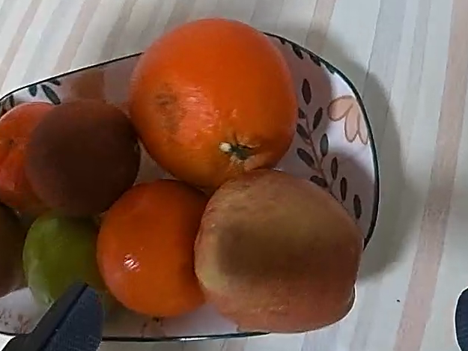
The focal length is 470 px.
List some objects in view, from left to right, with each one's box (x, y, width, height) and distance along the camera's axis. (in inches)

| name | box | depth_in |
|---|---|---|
| green fruit | [23, 214, 83, 92] | 7.8 |
| brown kiwi | [25, 99, 116, 118] | 7.4 |
| orange fruit | [97, 180, 109, 137] | 7.2 |
| orange fruit | [128, 18, 169, 171] | 7.0 |
| peach | [195, 170, 168, 162] | 6.2 |

